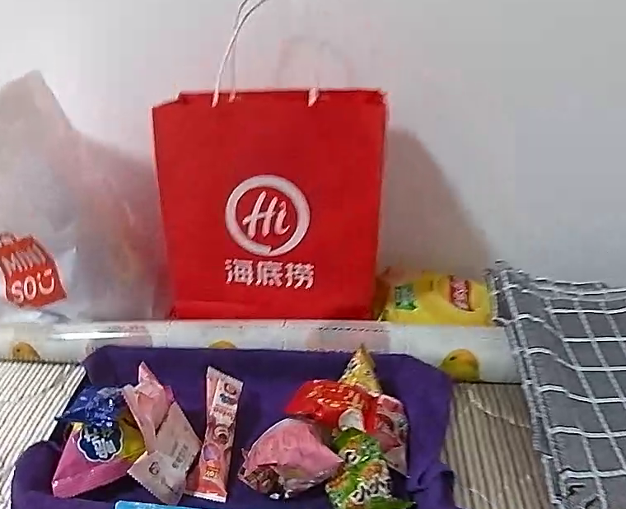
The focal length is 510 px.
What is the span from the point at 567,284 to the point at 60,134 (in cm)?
60.4

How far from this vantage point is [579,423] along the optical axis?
390 millimetres

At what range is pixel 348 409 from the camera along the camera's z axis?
37.3 centimetres

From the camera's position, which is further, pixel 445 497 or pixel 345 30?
pixel 345 30

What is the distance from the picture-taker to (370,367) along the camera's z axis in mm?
447

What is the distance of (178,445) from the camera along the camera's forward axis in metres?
0.376

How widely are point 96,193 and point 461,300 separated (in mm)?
440

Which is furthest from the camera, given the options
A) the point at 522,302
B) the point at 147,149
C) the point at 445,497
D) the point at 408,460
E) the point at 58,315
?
the point at 147,149

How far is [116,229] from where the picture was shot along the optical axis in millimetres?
549

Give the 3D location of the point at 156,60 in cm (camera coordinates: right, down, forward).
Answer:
(-19.0, -24.5, 57.1)

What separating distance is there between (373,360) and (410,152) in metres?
0.258

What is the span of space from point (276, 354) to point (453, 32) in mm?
413

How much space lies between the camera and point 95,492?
14.35 inches

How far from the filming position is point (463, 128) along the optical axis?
57.9 centimetres

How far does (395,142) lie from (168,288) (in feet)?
1.075

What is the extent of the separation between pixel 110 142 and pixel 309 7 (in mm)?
294

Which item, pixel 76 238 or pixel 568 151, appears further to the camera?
pixel 568 151

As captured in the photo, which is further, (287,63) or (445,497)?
(287,63)

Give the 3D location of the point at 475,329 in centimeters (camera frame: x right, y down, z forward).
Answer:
(17.4, 7.8, 52.1)

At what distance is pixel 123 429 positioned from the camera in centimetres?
37.0

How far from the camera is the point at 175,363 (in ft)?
1.655

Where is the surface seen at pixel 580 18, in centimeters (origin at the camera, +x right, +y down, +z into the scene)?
(30.2, -30.7, 50.5)

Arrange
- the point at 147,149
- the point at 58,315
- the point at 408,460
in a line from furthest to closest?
the point at 147,149 > the point at 58,315 > the point at 408,460
